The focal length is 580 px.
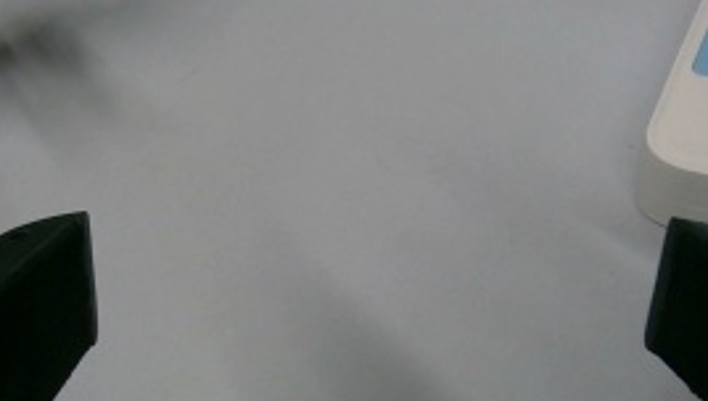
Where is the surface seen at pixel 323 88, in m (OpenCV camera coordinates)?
(-0.014, -0.049, 0.250)

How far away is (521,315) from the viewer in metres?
0.167

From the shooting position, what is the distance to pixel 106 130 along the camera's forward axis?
0.913ft

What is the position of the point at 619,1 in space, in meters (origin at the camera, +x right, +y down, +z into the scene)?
(0.104, -0.079, 0.232)

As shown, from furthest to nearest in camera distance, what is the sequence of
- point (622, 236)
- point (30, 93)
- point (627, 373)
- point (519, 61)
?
1. point (30, 93)
2. point (519, 61)
3. point (622, 236)
4. point (627, 373)

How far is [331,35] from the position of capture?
27.2cm

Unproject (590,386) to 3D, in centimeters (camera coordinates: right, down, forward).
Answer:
(6.0, 4.7, 15.2)

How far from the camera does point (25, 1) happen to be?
0.405m

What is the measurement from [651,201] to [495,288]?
4.9 cm

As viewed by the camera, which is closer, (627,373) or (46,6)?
(627,373)

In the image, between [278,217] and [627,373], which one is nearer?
[627,373]

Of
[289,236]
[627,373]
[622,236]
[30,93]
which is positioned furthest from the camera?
[30,93]

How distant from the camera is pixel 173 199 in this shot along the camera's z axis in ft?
0.771

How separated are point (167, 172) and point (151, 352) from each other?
0.084 meters

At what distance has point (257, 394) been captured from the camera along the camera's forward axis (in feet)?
0.572

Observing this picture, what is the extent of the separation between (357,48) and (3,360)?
0.217 meters

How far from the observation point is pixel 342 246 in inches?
7.81

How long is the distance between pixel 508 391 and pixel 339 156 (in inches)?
4.17

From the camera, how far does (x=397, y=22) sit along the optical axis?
0.263 metres

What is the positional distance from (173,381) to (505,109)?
150 mm

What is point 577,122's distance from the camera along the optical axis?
0.203 m

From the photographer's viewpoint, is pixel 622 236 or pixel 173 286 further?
pixel 173 286

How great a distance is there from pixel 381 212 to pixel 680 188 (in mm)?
89
